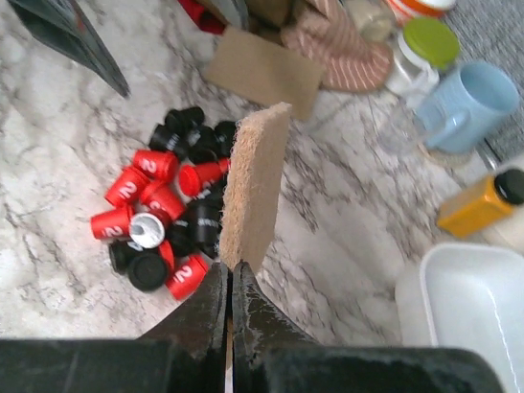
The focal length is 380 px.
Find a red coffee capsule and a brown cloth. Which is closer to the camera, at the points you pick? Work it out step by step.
Red coffee capsule: at (125, 192), depth ~ 38.5 cm
Brown cloth: at (323, 34), depth ~ 51.7 cm
Comparison: 38.5 < 51.7
Closer to the camera: red coffee capsule
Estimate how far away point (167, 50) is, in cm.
50.8
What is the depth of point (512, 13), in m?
0.54
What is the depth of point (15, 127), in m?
0.42
